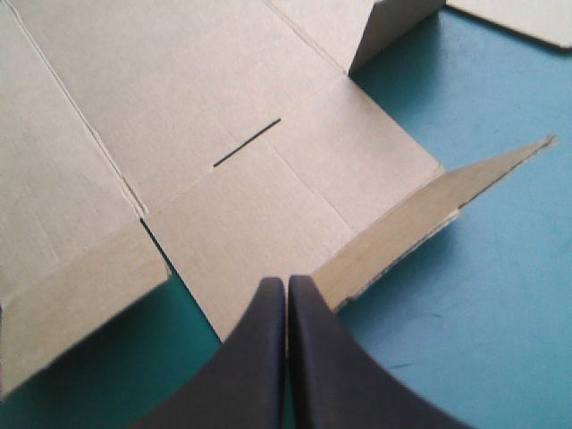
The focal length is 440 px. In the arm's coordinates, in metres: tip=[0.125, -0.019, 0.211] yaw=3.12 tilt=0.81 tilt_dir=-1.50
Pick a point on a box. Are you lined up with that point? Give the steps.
Box: at (224, 134)
Going straight down, the gripper lands at: (311, 357)
Offset right in the image: about -0.054 m
Offset up in the image: about 0.150 m
Image right, in the arm's axes = (cos(yaw), sin(yaw)) = (cos(3.12), sin(3.12)) = (-1.000, 0.022)
Image up, in the arm's axes = (-sin(yaw), cos(yaw)) = (-0.022, -1.000)
Move = offset right * image right + offset up * image up = -0.054 * (-1.000, 0.022) + 0.150 * (-0.022, -1.000) = (0.051, -0.151) m
Goal = tip + move = (0.125, -0.019) + (0.051, -0.151) = (0.176, -0.170) m
Distance to move = sqrt(0.051^2 + (-0.151)^2) = 0.159 m
Lined up (within 0.02 m)? 0.159 >= 0.02, so no
